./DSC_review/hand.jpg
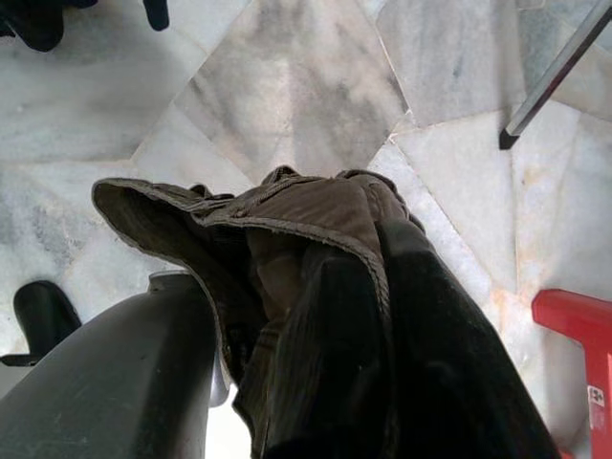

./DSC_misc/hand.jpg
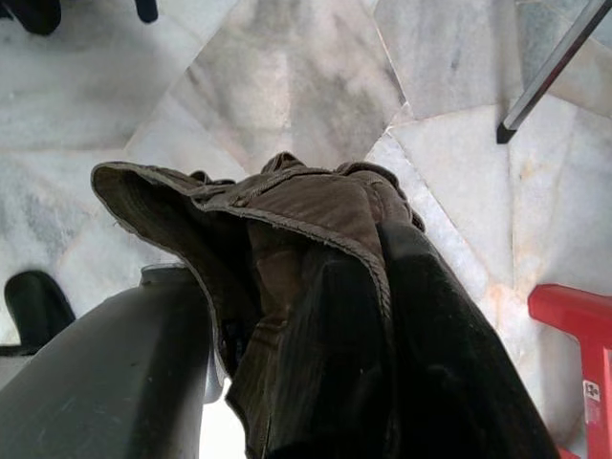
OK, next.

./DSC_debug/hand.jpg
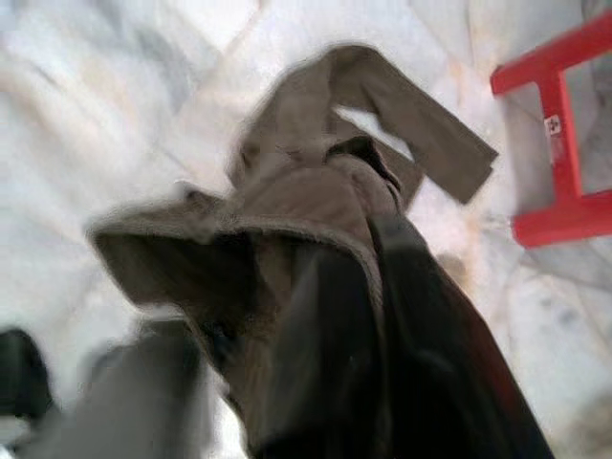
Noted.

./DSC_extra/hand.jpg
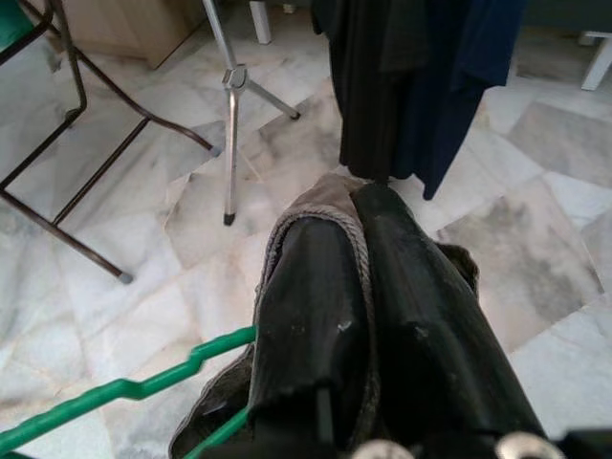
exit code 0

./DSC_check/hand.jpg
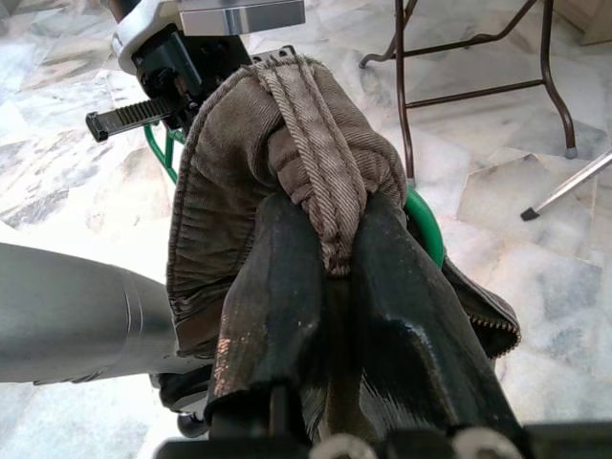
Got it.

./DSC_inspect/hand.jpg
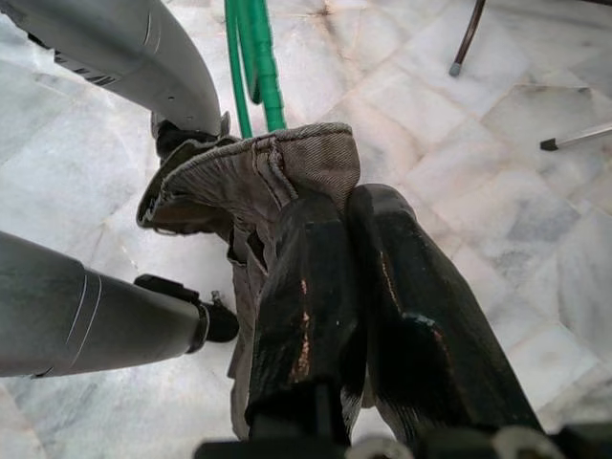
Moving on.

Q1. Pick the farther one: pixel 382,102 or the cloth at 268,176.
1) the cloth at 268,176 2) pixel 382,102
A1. 2

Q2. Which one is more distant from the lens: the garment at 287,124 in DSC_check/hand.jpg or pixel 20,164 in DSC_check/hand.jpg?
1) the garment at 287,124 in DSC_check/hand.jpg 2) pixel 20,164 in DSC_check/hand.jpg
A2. 2

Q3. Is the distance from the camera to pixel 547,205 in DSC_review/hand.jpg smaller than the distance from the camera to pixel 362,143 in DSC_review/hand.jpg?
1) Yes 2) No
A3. 2

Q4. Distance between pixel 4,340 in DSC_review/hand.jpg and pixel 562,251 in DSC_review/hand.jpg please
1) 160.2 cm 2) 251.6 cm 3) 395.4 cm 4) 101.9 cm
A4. 4

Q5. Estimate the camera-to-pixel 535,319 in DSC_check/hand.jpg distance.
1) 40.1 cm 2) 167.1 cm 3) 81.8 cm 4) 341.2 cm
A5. 3

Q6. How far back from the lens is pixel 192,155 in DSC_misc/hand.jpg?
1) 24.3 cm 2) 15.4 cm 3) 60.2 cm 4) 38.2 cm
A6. 3

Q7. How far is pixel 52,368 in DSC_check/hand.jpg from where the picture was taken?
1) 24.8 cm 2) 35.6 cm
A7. 1

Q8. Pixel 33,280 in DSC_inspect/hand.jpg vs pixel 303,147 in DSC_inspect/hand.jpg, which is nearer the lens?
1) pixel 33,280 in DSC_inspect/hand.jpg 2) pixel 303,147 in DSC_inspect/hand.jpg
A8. 2

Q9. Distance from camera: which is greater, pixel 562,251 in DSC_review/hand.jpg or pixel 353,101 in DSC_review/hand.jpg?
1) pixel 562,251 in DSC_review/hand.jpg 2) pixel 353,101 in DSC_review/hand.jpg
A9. 1

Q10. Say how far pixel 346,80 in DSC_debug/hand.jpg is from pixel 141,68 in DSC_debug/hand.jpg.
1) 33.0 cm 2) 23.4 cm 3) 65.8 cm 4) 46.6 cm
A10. 1

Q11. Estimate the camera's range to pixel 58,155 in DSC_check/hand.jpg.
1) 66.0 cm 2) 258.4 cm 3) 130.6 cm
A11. 3

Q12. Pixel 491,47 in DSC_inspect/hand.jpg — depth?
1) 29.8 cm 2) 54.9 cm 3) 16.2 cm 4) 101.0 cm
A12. 4

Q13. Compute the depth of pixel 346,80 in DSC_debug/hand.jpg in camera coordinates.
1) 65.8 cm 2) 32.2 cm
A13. 1

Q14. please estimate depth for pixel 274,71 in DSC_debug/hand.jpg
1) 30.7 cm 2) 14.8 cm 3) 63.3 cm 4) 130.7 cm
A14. 3

